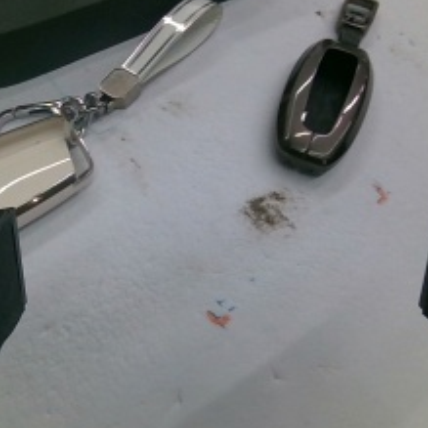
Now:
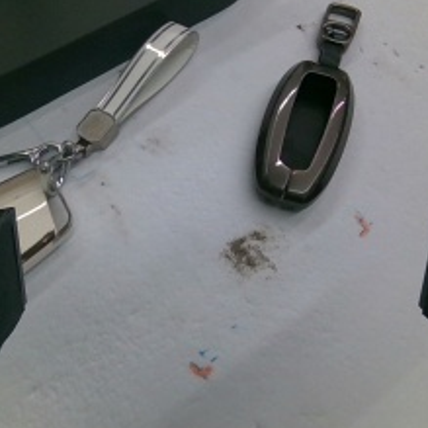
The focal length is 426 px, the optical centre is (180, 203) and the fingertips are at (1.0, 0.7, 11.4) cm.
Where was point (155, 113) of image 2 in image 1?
[177, 79]
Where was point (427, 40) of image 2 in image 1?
out of view
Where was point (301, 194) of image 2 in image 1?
[322, 157]
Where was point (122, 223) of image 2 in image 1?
[141, 176]
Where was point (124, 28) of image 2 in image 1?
out of view
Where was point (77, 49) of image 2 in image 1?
[104, 10]
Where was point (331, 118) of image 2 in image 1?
[350, 91]
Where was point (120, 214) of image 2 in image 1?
[139, 167]
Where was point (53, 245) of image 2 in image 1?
[73, 189]
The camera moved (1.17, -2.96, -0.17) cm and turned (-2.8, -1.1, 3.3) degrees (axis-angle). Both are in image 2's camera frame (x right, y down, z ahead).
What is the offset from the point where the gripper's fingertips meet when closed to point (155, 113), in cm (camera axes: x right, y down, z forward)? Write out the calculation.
In image 1: (177, 79)
Lens distortion: small
With the camera's turn undone = (177, 79) rotated by (2.8, 1.1, -3.3) degrees = (177, 56)
Parallax in y = 56 − 113 = -57 px
Pixels from centre = 56 − 203 = -147 px
Depth = (focal length × move down − pixels from centre × move ahead) / parallax = (426 × (-2.96) − (-147) × (-0.17)) / (-57) = (-1260.96 − 24.99) / (-57) = -1285.95 / (-57) = 22.6 cm
Right of the camera = (x − centre x) × depth / focal length = (155 − 180) × 22.6 / 426 = -1.3 cm
Down from the camera = (y − centre y) × depth / focal length = (113 − 203) × 22.6 / 426 = -4.8 cm
From the fingertips = (right, down, depth) − fingertips = (-1.3, -4.8, 22.6) − (1.0, 0.7, 11.4) = (-2.3, -5.5, 11.2) cm
Is that point where the fingertips would close? no
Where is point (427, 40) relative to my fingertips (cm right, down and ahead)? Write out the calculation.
In image 1: out of view, so can't triangulate
Depth by eye ≈ 26.0 cm
Right of the camera ≈ 15.2 cm
Down from the camera ≈ -10.1 cm
From the fingertips = (right, down, depth) − fingertips = (15.2, -10.1, 26.0) − (1.0, 0.7, 11.4) = (14.2, -10.8, 14.6) cm
Is that point where the fingertips would close? no
